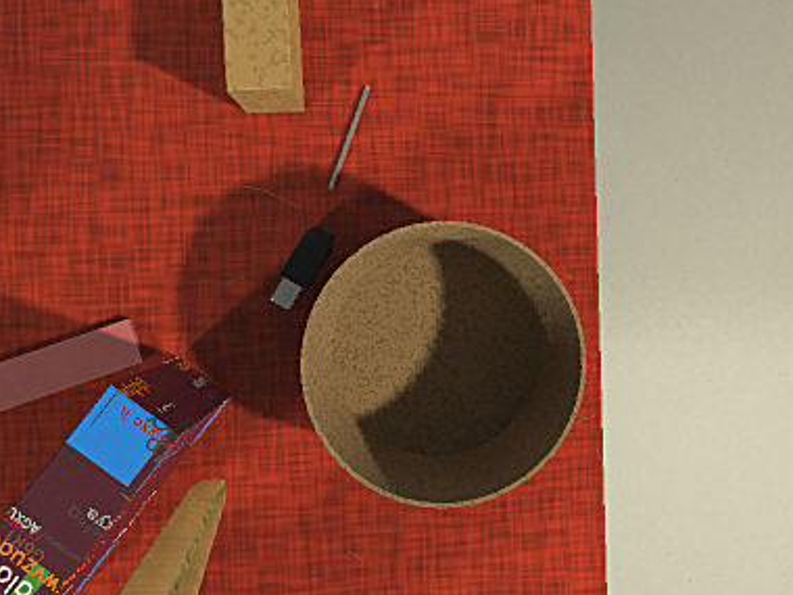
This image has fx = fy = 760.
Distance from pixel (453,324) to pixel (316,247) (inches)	3.6
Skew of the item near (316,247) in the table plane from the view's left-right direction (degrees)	59
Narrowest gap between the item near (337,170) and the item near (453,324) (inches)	1.9
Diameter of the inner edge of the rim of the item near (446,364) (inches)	5.4
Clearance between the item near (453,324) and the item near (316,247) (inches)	0.7
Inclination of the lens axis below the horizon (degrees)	88
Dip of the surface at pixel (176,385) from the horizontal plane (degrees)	90
